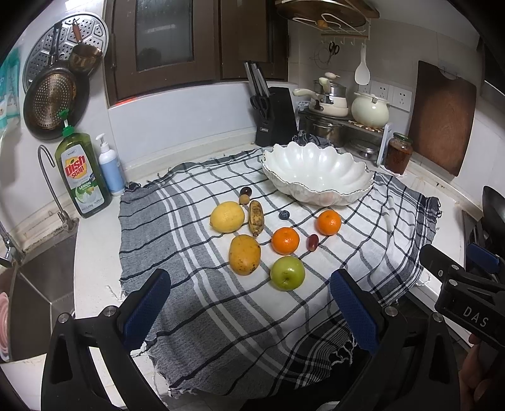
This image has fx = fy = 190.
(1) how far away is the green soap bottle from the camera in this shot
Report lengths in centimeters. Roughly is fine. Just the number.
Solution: 36
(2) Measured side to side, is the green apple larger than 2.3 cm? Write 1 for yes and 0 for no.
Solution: 1
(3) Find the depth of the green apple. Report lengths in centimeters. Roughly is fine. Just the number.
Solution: 24
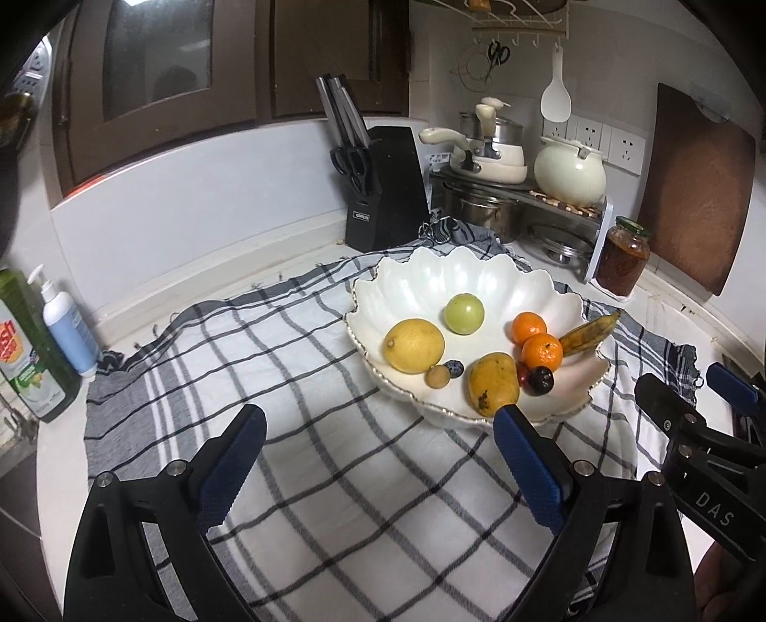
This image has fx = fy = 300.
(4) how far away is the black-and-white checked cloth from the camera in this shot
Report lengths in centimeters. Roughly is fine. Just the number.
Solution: 20
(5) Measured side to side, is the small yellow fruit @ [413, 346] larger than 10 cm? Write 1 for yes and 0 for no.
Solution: 0
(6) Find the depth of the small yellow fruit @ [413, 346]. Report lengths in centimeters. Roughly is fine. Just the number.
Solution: 27
